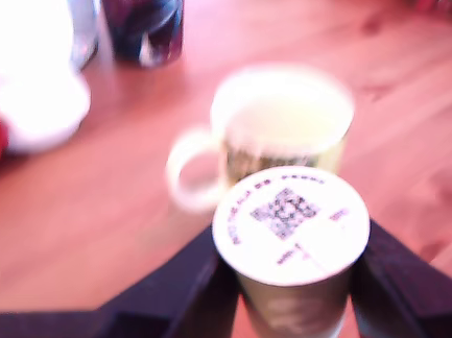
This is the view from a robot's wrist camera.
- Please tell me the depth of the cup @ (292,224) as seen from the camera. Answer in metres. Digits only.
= 0.100
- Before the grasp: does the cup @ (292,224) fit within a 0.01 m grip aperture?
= no
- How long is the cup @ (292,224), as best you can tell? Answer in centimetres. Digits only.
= 4.2
